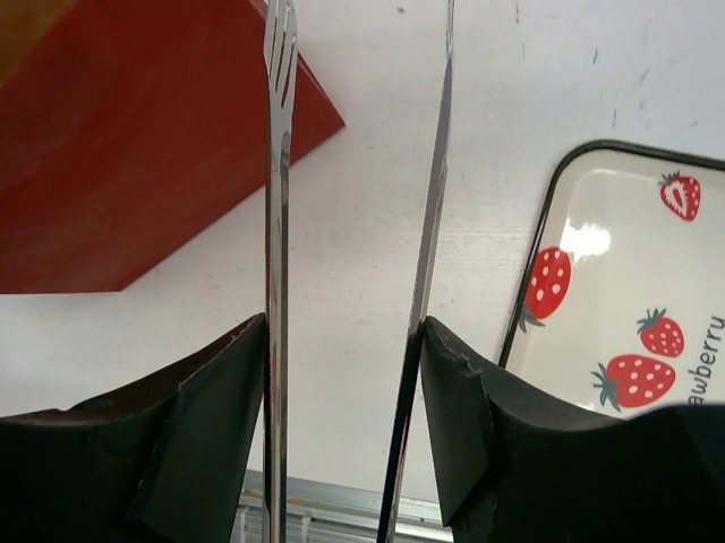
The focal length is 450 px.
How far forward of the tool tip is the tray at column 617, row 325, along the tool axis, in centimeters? About 13.2 cm.
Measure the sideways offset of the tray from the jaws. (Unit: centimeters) Right: 23.0 cm.
